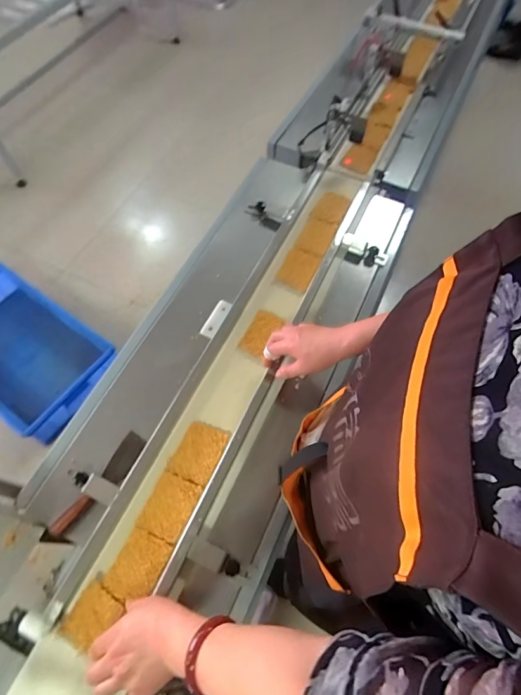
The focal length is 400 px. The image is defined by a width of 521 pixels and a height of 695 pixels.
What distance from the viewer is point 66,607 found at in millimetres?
547

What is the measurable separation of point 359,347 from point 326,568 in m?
0.28

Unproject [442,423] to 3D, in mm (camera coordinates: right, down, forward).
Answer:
(107, 45, 236)

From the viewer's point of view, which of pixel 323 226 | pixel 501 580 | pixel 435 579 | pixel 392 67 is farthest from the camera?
pixel 392 67

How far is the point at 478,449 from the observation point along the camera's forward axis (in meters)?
0.21

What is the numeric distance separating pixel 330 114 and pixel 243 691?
1019mm

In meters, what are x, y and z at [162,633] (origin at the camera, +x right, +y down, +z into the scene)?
(-0.107, 0.312, 0.438)

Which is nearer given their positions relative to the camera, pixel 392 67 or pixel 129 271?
pixel 392 67

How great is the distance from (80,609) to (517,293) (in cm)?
64.1

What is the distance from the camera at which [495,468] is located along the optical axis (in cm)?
19.9

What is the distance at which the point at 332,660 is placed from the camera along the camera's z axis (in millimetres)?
294

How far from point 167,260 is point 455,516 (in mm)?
1866

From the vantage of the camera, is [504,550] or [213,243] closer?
[504,550]

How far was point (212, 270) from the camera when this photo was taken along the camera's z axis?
2.751 feet

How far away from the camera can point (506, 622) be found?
0.16 metres

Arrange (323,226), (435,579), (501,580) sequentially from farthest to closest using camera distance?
(323,226), (435,579), (501,580)

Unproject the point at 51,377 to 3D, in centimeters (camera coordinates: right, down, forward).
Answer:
(-81.8, 11.8, 156.5)

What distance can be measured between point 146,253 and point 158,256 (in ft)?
0.19

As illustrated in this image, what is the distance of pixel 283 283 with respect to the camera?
80.5 centimetres

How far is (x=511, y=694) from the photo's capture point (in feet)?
0.58

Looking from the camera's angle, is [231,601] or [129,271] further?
[129,271]

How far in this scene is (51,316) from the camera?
1630 millimetres

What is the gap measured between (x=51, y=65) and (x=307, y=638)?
109.31 inches
